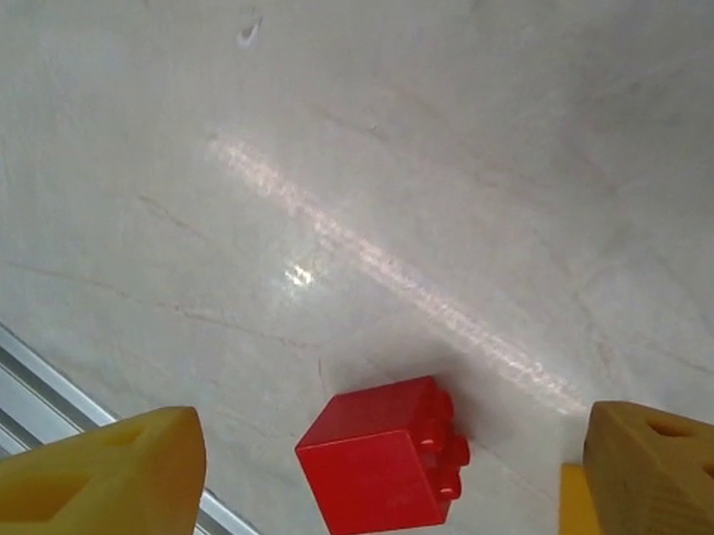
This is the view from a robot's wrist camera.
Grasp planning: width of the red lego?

Just about 5.1 cm.

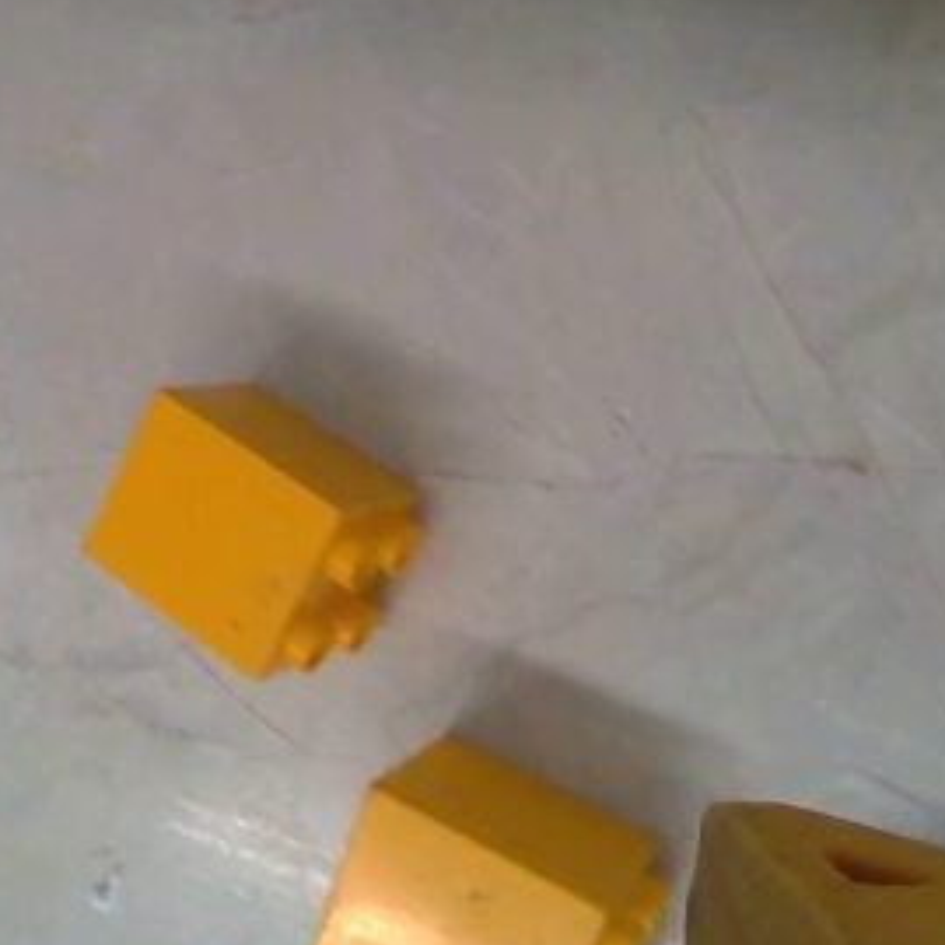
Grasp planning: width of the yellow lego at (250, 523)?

Just about 5.0 cm.

